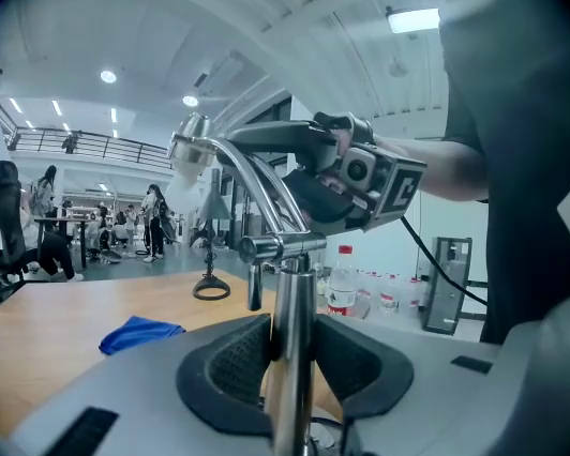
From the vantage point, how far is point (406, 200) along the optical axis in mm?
134

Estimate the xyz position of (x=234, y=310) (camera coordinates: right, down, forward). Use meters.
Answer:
(-0.159, 0.254, 0.453)

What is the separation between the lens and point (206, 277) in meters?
0.644

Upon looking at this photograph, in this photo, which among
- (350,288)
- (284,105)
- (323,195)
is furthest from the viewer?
(284,105)

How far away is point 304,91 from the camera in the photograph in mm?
1535

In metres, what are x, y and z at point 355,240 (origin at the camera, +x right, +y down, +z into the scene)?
(1.082, 0.184, 2.360)

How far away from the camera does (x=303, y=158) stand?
15.6 cm

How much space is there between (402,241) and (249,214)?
11.714 feet

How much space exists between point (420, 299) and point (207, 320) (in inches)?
104.67

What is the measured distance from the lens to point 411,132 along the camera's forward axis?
1843mm

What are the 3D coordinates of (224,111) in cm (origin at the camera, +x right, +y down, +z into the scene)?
(-180.4, -345.5, 413.4)

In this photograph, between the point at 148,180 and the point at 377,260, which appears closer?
the point at 377,260

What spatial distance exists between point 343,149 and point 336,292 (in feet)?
0.983

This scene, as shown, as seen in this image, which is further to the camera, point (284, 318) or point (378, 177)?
point (378, 177)

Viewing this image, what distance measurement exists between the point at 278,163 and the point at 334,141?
12.809 ft

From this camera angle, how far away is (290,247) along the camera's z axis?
79 millimetres

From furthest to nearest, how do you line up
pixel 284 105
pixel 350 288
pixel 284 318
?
pixel 284 105, pixel 350 288, pixel 284 318

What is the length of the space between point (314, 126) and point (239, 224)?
4.610m

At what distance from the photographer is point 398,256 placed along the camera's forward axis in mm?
2004

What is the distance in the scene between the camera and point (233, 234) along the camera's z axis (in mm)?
4688

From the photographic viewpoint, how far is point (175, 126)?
167.43 inches

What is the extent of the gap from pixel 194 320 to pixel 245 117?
5414 millimetres

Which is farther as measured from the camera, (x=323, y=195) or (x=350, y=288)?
(x=350, y=288)
